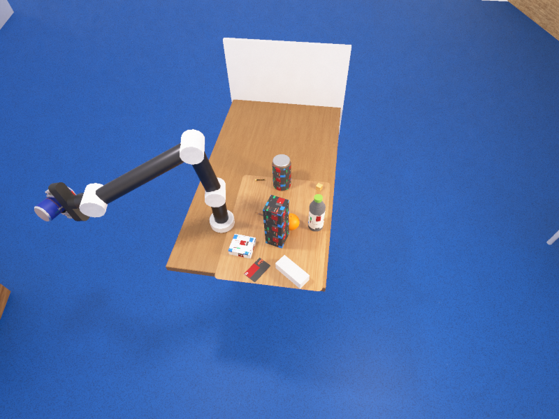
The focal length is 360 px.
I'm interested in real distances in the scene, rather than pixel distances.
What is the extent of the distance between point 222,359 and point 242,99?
1391 mm

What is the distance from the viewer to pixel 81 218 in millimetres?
1191

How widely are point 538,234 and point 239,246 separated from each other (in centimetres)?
212.4

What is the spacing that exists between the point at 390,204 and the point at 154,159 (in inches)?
73.23

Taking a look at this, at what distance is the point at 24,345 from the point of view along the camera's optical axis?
1954 mm

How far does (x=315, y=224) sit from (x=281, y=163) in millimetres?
277

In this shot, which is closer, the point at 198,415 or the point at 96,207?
the point at 96,207

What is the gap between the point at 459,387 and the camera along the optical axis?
178.2 cm

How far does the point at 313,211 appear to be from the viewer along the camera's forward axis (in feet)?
4.20

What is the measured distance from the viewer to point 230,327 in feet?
6.54

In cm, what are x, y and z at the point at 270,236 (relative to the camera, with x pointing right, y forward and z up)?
(-3.4, 129.1, -9.8)

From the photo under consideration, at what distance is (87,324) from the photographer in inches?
79.58

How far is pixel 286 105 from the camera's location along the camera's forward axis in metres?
1.88

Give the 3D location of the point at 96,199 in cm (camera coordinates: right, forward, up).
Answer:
(-55.0, 107.1, 3.0)

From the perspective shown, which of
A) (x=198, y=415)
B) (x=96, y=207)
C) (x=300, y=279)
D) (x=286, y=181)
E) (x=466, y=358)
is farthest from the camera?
(x=466, y=358)

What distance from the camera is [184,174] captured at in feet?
9.03

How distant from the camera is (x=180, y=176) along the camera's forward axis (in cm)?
273.9

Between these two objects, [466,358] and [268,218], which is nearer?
[268,218]

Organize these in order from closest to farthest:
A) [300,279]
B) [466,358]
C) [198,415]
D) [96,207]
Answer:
[96,207], [300,279], [198,415], [466,358]

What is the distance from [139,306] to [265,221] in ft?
4.14

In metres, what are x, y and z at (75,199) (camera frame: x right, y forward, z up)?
(-0.638, 1.115, 0.032)

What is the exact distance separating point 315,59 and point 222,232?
93.7cm
